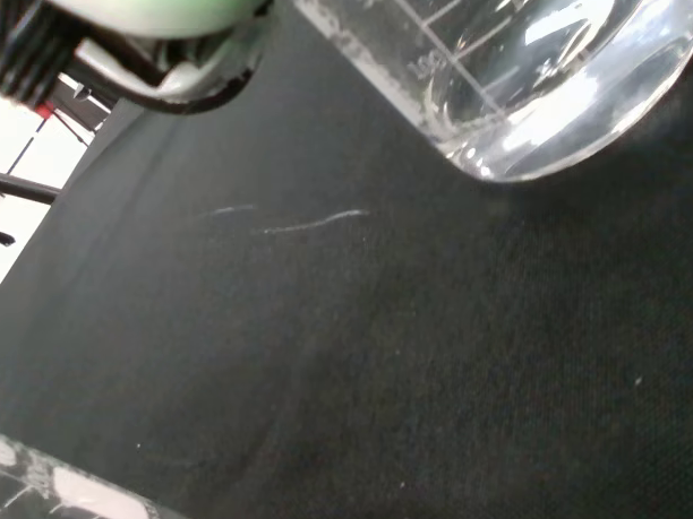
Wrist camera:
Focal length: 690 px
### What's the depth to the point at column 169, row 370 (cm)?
Estimated at 23.7 cm.

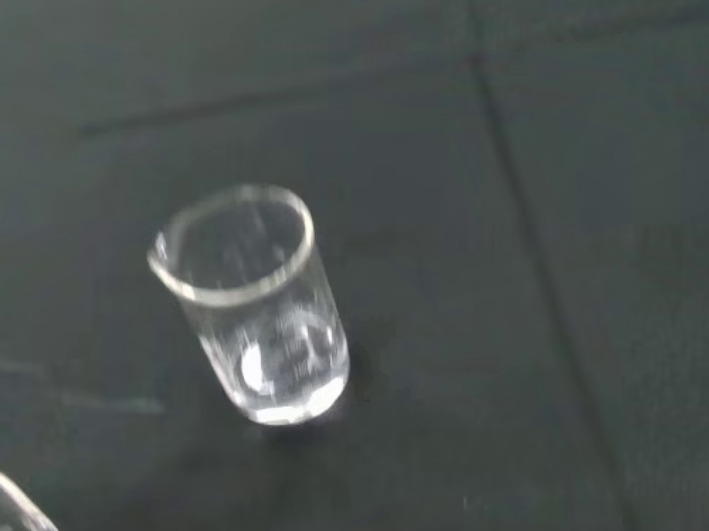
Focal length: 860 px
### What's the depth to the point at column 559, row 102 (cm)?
Estimated at 55.2 cm.

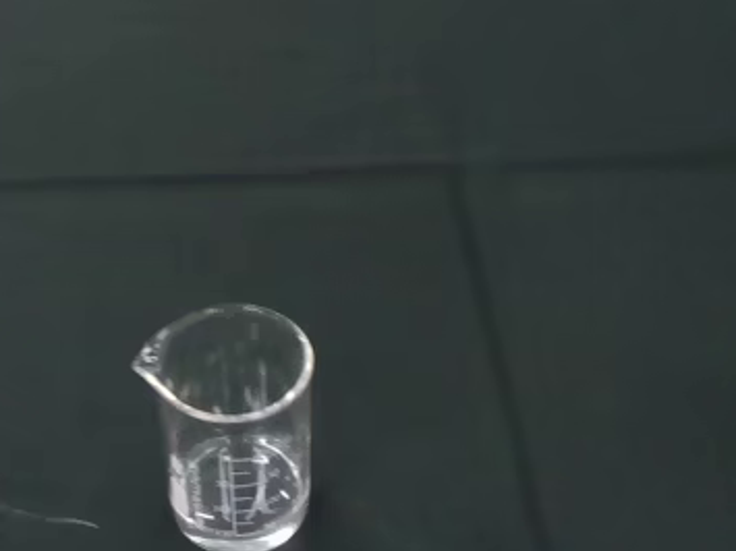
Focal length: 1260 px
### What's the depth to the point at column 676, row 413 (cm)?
Estimated at 64.3 cm.

